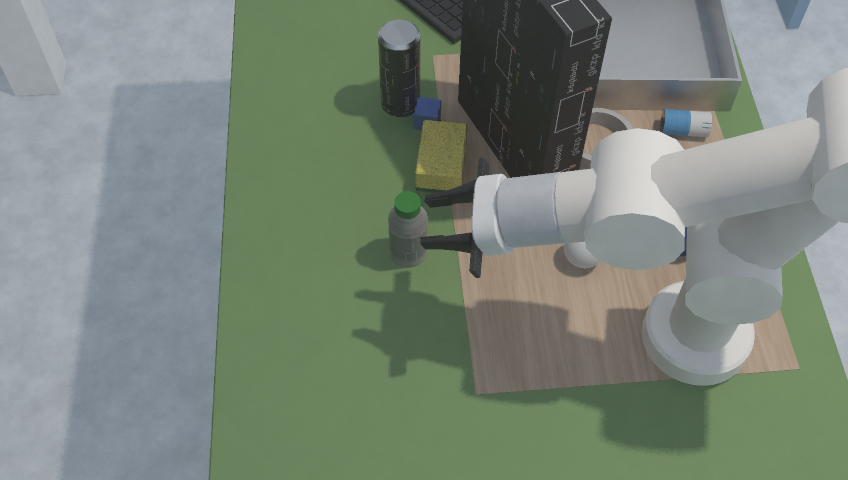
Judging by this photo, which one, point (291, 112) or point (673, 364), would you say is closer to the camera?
point (673, 364)

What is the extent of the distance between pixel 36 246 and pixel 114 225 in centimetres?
16.5

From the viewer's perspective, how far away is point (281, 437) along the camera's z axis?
1.09m

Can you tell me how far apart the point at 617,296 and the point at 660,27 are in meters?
0.46

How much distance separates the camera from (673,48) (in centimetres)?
141.0

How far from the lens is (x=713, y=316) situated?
1014 millimetres

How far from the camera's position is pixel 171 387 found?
1939 mm

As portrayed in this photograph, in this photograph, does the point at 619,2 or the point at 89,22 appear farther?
the point at 89,22

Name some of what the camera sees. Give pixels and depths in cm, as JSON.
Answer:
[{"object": "block", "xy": [426, 111], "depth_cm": 130.5}, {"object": "sponge", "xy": [441, 156], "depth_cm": 125.4}]

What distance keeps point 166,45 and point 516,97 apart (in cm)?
151.4

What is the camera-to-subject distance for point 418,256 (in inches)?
47.02

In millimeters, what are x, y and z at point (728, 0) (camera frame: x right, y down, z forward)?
(778, -612, 2550)

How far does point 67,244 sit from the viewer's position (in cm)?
212.3

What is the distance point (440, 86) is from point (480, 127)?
99 millimetres

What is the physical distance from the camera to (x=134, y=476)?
6.032ft

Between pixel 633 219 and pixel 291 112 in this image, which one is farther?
pixel 291 112

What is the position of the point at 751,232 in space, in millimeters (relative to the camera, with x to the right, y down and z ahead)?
(307, -7, 935)

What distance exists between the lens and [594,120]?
4.361ft
